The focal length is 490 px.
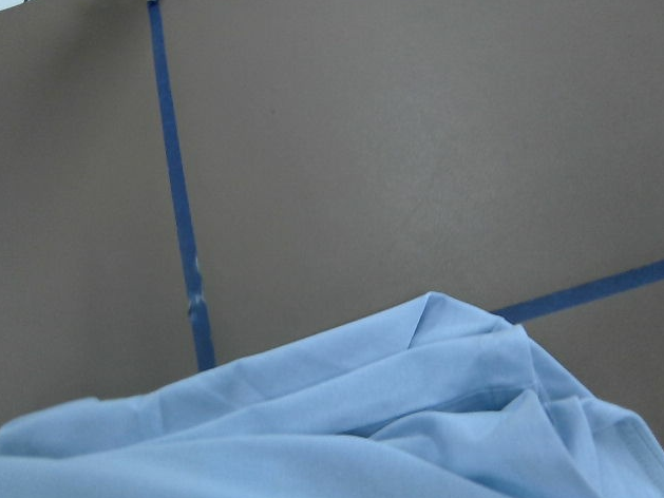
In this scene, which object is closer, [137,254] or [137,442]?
[137,442]

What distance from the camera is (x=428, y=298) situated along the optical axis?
0.263 meters

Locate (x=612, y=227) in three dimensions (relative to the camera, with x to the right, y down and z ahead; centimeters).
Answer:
(15.7, -1.2, 27.1)

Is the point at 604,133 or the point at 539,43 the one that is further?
the point at 539,43

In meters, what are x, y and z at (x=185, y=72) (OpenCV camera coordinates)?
(-0.112, -0.135, 0.373)

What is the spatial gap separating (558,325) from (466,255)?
0.059 metres

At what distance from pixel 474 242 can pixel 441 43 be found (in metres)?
0.164

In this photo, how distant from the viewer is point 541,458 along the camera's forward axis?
21.3 centimetres

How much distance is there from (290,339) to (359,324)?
0.038 metres

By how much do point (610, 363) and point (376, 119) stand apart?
200 mm

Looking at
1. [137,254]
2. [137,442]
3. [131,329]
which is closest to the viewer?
[137,442]

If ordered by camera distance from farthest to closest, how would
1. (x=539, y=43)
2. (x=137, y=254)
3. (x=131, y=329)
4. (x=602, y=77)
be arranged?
1. (x=539, y=43)
2. (x=602, y=77)
3. (x=137, y=254)
4. (x=131, y=329)

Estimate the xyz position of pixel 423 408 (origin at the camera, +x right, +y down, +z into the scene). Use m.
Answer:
(0.045, 0.078, 0.237)

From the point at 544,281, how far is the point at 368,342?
10.0 centimetres

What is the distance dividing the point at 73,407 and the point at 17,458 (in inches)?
1.21

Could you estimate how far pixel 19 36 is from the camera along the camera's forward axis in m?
0.420

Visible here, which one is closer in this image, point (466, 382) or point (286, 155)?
point (466, 382)

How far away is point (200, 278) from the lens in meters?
0.288

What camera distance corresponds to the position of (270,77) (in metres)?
0.359

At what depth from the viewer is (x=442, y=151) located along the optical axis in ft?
1.018

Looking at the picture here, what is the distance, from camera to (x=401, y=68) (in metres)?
0.348

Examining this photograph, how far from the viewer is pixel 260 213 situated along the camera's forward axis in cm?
30.4

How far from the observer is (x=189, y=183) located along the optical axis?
32.2 cm
